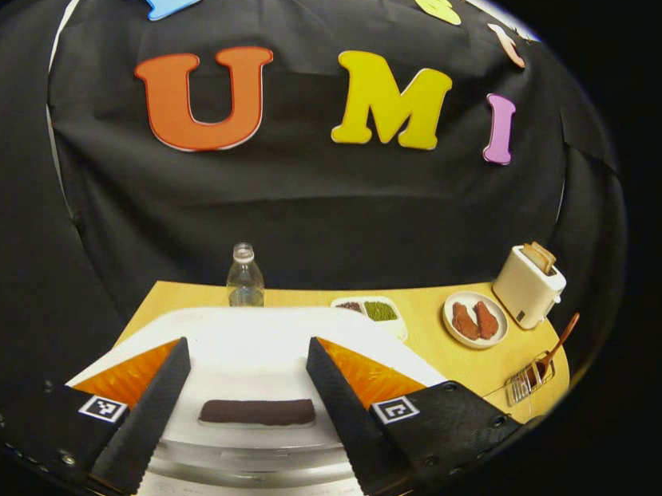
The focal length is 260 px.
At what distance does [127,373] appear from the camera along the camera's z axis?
78 millimetres

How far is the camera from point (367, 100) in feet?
1.77

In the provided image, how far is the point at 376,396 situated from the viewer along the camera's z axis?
0.309 feet

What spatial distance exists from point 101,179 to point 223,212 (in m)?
0.36

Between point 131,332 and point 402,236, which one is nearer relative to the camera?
point 131,332

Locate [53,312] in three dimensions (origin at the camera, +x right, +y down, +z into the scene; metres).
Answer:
(-0.744, 0.229, 0.362)

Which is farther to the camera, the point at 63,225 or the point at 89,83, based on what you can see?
the point at 63,225

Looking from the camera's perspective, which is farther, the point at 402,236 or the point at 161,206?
the point at 402,236

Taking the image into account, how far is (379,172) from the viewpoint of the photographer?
26.10 inches

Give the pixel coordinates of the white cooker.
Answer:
(260, 349)

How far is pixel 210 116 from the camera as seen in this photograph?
18.34 inches

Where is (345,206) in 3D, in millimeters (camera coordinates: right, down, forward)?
(42, -126, 691)

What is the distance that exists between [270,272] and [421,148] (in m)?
0.61

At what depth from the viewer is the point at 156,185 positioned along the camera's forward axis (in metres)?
0.51

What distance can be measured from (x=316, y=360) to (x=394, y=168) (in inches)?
25.38

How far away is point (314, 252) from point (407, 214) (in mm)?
313

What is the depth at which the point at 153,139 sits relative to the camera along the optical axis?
1.461 ft

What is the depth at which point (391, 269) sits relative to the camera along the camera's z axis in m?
0.85
